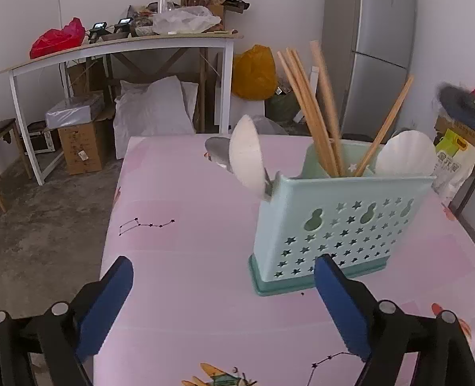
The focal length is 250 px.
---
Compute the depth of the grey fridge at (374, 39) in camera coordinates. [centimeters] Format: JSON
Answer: {"value_cm": 136.2}
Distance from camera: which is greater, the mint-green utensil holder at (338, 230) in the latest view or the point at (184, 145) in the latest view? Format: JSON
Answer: {"value": "point at (184, 145) in the latest view"}
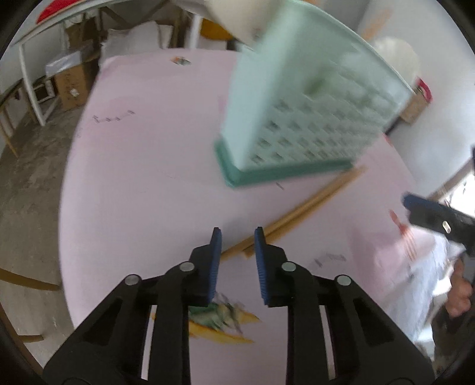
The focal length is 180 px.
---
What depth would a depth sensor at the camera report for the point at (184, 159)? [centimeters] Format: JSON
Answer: {"value_cm": 17.4}
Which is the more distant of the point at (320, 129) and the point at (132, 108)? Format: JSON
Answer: {"value": "point at (132, 108)"}
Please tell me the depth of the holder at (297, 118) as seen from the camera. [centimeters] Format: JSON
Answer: {"value_cm": 12.0}
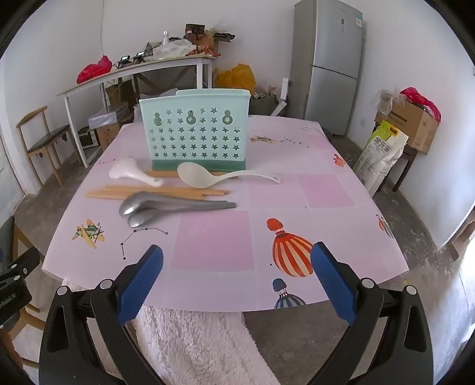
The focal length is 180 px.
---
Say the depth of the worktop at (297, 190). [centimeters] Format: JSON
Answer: {"value_cm": 30.6}
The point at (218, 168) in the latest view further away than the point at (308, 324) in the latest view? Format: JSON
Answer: {"value": false}
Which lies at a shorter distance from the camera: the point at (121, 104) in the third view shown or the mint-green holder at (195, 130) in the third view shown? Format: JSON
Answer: {"value": "mint-green holder at (195, 130) in the third view shown"}
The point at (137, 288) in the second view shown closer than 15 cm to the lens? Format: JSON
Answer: {"value": true}
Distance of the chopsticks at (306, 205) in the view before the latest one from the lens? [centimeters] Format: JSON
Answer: {"value_cm": 18.2}
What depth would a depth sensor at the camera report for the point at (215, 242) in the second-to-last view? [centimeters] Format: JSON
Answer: {"value_cm": 10.3}
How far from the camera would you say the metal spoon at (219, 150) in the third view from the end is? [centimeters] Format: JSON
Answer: {"value_cm": 21.0}
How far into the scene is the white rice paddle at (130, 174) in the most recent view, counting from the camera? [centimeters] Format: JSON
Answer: {"value_cm": 30.9}
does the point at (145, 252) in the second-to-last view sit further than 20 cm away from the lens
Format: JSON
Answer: {"value": false}
